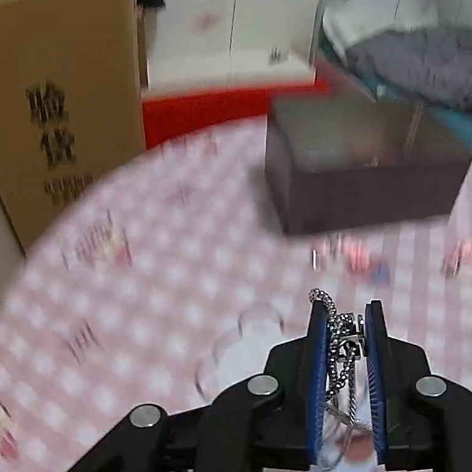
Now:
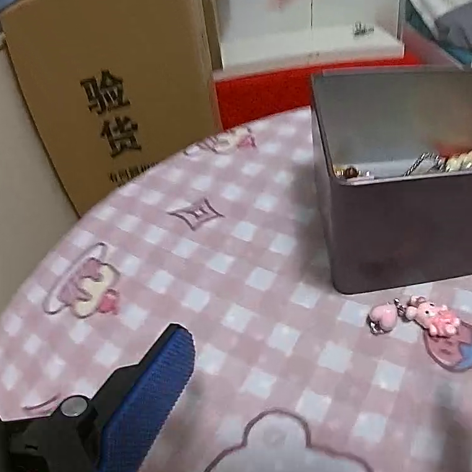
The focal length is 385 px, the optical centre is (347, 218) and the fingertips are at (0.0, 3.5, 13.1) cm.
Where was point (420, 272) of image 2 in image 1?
[344, 226]
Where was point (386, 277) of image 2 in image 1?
[321, 228]
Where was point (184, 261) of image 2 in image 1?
[177, 224]
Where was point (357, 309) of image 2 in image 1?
[302, 248]
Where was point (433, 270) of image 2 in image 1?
[352, 225]
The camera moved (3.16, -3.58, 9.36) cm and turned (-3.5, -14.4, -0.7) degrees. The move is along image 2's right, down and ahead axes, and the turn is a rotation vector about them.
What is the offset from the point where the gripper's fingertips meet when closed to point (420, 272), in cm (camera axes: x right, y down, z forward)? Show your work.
In image 1: (344, 226)
Lens distortion: small
Without the rotation = (344, 226) rotated by (3.5, 14.4, 0.7) degrees = (443, 203)
Parallax in y = 203 - 272 = -69 px
Pixels from centre = 203 - 218 = -15 px
Depth = (focal length * move down - pixels from centre * move ahead) / parallax = (385 * (-3.58) - (-15) * 9.36) / (-69) = (-1378.3 - (-140.4)) / (-69) = -1237.9 / (-69) = 17.9 cm
Right of the camera = (x - centre x) * depth / focal length = (420 - 347) * 17.9 / 385 = 3.4 cm
Down from the camera = (y - centre y) * depth / focal length = (272 - 218) * 17.9 / 385 = 2.5 cm
Offset = (right, down, depth) - fingertips = (3.4, 2.5, 17.9) - (0.0, 3.5, 13.1) = (3.4, -1.0, 4.8) cm
Would closing now pinch that exact spot? no
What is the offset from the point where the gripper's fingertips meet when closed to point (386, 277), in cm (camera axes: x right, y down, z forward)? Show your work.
In image 1: (321, 228)
Lens distortion: small
Without the rotation = (321, 228) rotated by (3.5, 14.4, 0.7) degrees = (419, 205)
Parallax in y = 205 - 277 = -72 px
Pixels from centre = 205 - 218 = -13 px
Depth = (focal length * move down - pixels from centre * move ahead) / parallax = (385 * (-3.58) - (-13) * 9.36) / (-72) = (-1378.3 - (-121.68)) / (-72) = -1256.62 / (-72) = 17.5 cm
Right of the camera = (x - centre x) * depth / focal length = (386 - 347) * 17.5 / 385 = 1.8 cm
Down from the camera = (y - centre y) * depth / focal length = (277 - 218) * 17.5 / 385 = 2.7 cm
Offset = (right, down, depth) - fingertips = (1.8, 2.7, 17.5) - (0.0, 3.5, 13.1) = (1.8, -0.8, 4.4) cm
Would closing now pinch that exact spot? no
